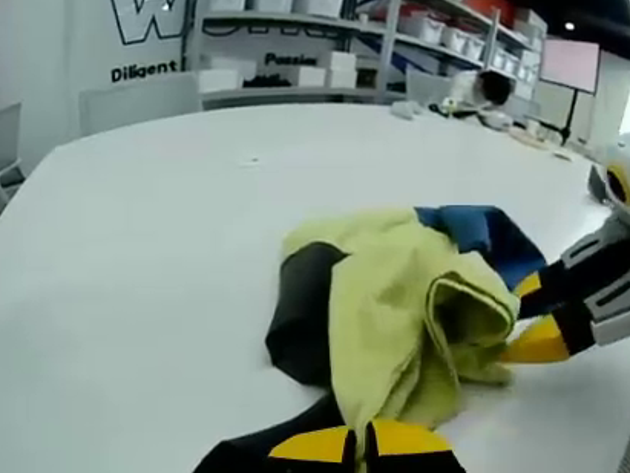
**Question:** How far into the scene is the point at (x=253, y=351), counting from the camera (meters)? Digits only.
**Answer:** 0.201

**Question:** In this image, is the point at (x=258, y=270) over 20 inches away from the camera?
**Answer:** No

